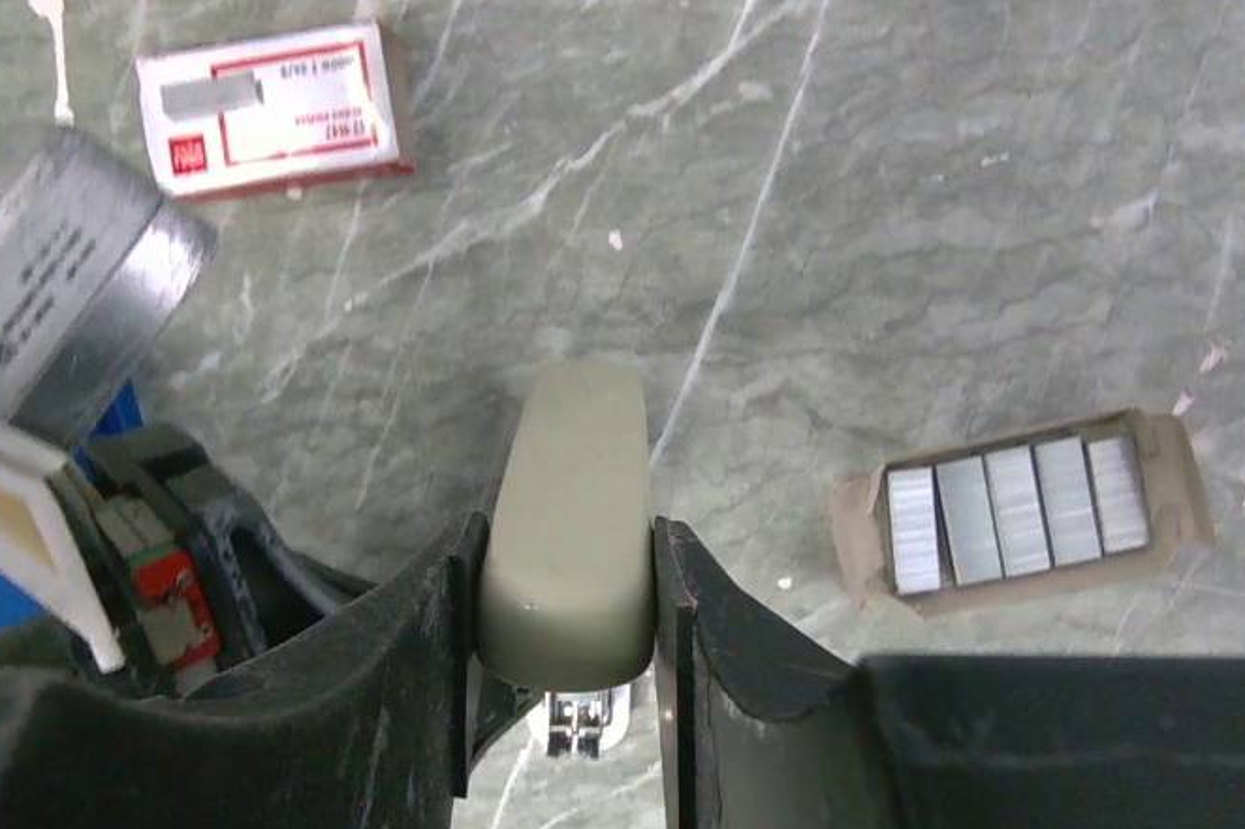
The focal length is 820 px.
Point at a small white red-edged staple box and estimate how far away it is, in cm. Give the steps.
Position in the image: (273, 111)
Edges: (146, 130), (405, 94)
Span in the image = sqrt((405 - 146)^2 + (130 - 94)^2) = 261 px
Actual span: about 7.1 cm
Distance from the camera = focal length * actual span / span in the image = 820 * 7.1 / 261 = 22.3 cm
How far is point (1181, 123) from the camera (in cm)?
21.4
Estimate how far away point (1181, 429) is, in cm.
20.8
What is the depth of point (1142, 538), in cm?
22.1
